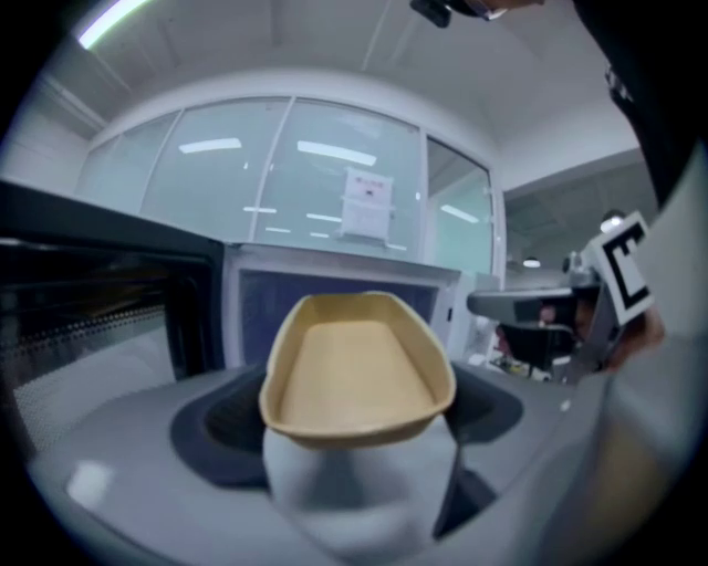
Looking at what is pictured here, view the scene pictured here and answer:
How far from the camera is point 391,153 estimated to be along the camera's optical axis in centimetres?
103.0

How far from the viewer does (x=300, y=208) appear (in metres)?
0.914

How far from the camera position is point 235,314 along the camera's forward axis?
0.169 m

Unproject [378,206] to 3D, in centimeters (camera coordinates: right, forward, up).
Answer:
(15.1, 102.0, 50.9)

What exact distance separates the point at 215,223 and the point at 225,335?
103.5cm

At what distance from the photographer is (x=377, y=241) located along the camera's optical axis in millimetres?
1037

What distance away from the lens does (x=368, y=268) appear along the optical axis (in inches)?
8.04

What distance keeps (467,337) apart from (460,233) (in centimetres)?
140.3

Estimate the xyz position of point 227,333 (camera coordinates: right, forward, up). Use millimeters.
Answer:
(-151, 164, -58)

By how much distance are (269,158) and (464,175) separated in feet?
5.497

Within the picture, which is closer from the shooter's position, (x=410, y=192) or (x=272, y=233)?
(x=272, y=233)

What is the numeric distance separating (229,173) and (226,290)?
1161mm

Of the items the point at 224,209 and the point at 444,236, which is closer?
the point at 224,209

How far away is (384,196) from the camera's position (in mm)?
1025

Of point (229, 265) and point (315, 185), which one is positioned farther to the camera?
point (315, 185)

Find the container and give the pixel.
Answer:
[356,373]

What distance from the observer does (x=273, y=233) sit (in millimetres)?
889

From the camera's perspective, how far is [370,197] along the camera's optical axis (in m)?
1.002
